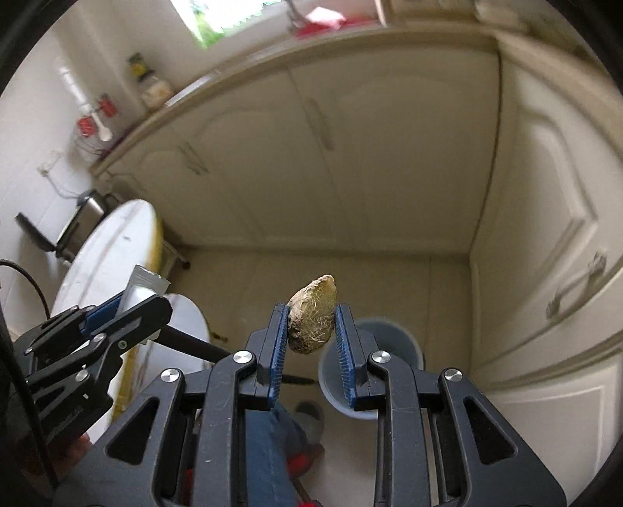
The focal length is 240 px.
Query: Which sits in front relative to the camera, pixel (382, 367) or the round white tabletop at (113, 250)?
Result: pixel (382, 367)
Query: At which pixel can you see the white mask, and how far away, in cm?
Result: not in view
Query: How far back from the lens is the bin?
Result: 53.5 centimeters
